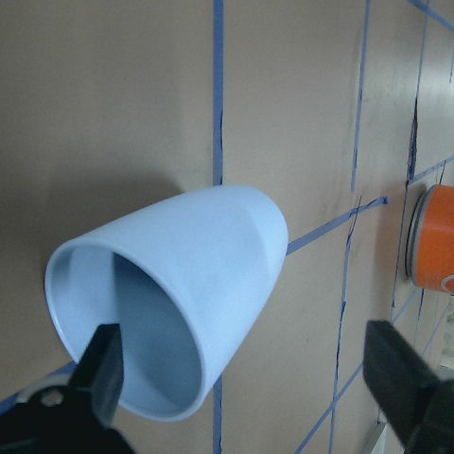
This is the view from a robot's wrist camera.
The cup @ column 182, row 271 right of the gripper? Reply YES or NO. NO.
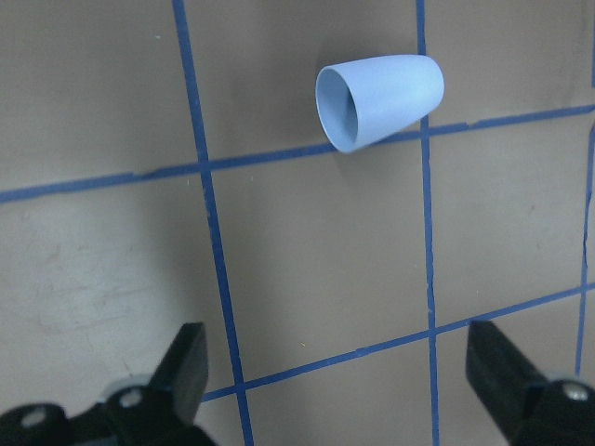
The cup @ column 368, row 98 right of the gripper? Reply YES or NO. YES.
